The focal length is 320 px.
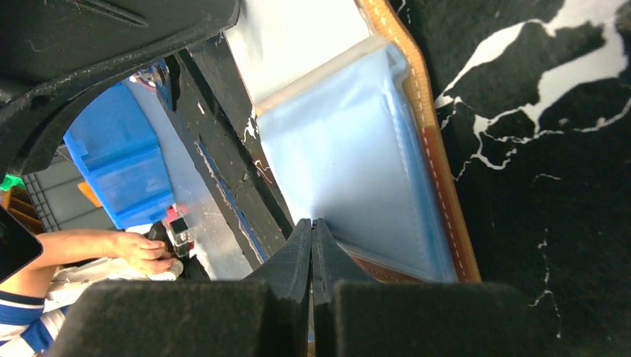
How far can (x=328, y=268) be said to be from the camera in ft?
0.28

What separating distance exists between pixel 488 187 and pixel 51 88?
0.473ft

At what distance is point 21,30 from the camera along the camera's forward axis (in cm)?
10.9

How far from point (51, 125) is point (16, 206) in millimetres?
2304

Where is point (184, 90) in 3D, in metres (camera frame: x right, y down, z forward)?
(-0.118, -0.082, 0.287)

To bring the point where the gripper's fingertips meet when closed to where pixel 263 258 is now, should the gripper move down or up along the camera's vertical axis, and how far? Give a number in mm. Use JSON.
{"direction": "down", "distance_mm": 50}

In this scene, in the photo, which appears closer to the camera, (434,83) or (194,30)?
(434,83)

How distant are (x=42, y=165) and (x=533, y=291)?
0.652 ft

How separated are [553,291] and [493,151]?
38mm

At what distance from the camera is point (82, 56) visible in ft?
0.38

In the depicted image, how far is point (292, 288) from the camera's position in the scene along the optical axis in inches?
2.77

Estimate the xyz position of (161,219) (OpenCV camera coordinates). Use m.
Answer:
(-0.319, 0.077, 0.664)

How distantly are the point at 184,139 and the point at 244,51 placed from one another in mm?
224

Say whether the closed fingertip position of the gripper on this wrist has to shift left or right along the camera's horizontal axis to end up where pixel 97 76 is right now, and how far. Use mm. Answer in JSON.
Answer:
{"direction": "left", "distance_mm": 80}

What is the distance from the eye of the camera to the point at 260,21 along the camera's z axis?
0.426 ft

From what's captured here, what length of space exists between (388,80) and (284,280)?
55mm

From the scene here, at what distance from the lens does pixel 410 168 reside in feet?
0.28

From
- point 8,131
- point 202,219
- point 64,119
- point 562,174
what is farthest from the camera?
point 202,219

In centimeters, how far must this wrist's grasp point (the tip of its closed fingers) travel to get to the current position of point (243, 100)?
8.3

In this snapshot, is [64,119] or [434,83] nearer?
[434,83]

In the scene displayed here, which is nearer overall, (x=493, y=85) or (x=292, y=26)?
(x=493, y=85)

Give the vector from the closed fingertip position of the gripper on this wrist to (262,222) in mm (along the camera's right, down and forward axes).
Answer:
(-41, 13, 109)

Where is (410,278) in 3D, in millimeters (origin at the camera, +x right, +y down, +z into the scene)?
(30, 31, 103)

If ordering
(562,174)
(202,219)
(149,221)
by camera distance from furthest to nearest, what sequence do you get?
(149,221)
(202,219)
(562,174)

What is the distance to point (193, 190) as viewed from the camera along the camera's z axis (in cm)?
42.9

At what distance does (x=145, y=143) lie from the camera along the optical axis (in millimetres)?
489

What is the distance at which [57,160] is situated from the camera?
2038mm
